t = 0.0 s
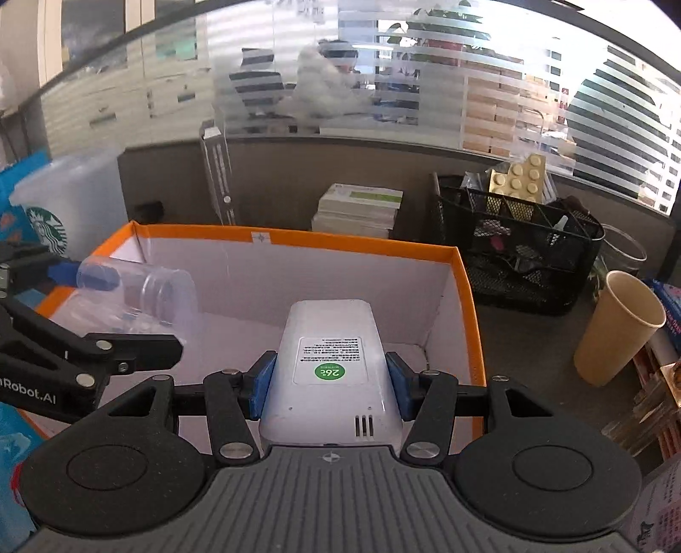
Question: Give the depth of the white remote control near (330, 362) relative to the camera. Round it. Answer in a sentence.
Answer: I'd say 11 centimetres.

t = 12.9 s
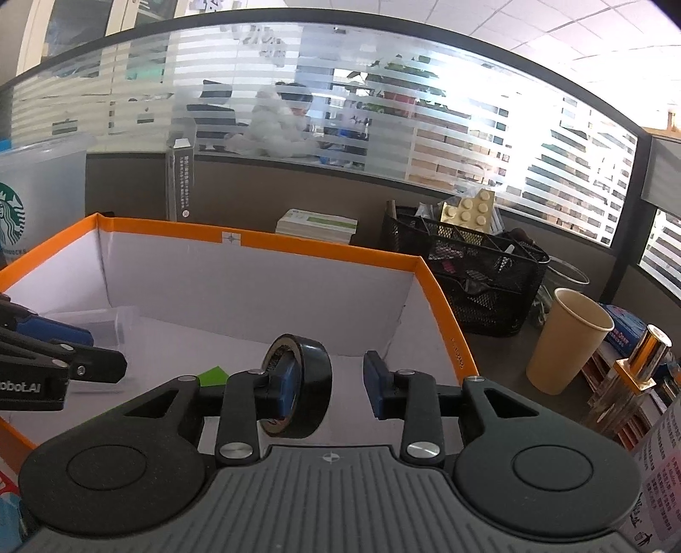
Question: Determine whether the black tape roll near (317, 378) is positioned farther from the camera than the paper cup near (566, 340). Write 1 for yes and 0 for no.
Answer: 0

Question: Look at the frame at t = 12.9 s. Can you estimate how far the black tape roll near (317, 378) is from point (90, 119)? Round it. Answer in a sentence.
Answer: It's about 60 centimetres.

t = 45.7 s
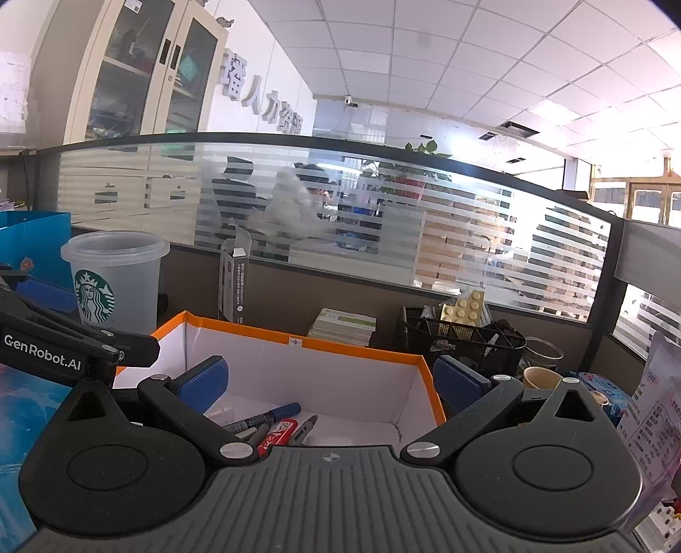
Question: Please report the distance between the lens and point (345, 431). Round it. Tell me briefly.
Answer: 34 centimetres or so.

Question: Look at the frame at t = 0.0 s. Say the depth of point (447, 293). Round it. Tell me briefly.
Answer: About 21 centimetres.

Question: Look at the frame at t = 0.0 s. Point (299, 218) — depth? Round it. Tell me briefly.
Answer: About 45 centimetres.

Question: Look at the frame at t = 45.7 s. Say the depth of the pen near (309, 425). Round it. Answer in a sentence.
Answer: It's roughly 31 centimetres from the lens.

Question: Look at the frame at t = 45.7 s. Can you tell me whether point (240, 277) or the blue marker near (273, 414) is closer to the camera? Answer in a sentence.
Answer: The blue marker near (273, 414) is nearer.

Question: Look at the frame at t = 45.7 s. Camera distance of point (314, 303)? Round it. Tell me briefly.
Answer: 54 centimetres from the camera.

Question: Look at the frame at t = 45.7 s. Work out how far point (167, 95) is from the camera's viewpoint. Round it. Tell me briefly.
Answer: Close to 98 centimetres.

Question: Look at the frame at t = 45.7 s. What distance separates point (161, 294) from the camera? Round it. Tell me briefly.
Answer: Roughly 59 centimetres.

